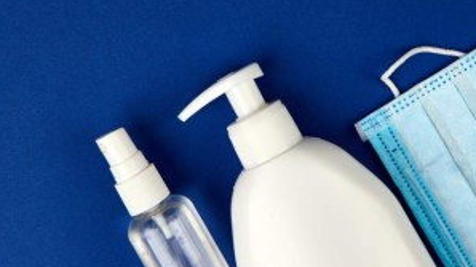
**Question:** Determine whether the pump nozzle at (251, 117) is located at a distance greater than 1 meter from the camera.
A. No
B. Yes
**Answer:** A.

